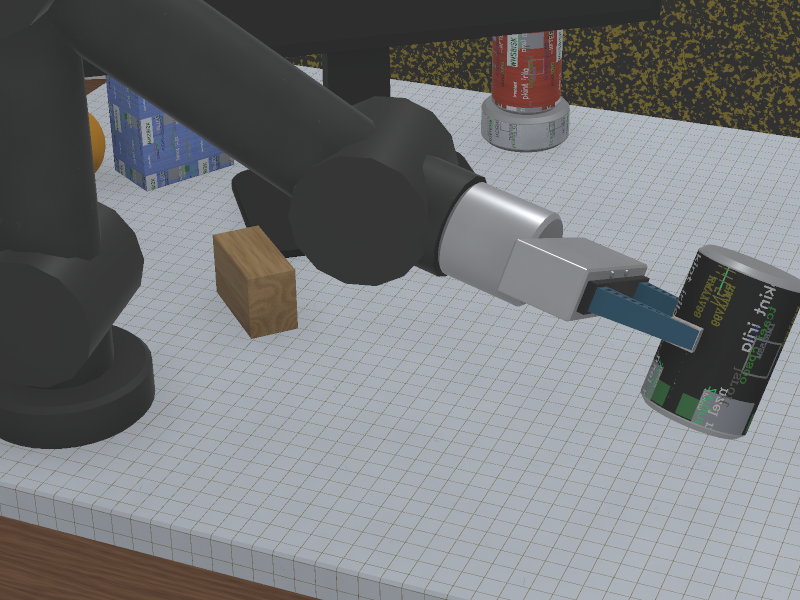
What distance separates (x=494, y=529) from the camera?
1.135 metres

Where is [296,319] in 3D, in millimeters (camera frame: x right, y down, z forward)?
(-81, 15, 1364)

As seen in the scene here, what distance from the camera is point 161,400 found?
1279mm

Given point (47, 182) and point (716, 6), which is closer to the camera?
point (47, 182)

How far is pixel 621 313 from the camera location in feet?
3.632

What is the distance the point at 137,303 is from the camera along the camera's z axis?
1409mm

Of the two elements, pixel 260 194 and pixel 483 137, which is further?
pixel 483 137

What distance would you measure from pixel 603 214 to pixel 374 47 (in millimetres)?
251

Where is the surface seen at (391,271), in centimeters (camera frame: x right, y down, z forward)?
(-0.6, -2.0, 119.9)

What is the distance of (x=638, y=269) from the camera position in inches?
47.50

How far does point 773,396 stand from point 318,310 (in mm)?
365

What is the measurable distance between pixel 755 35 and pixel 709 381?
0.709 meters

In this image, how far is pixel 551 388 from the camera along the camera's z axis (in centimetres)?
128.7

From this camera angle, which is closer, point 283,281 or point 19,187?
point 19,187

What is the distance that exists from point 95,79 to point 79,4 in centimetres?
289.6

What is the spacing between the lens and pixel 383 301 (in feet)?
4.614

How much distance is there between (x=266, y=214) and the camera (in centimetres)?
152.6
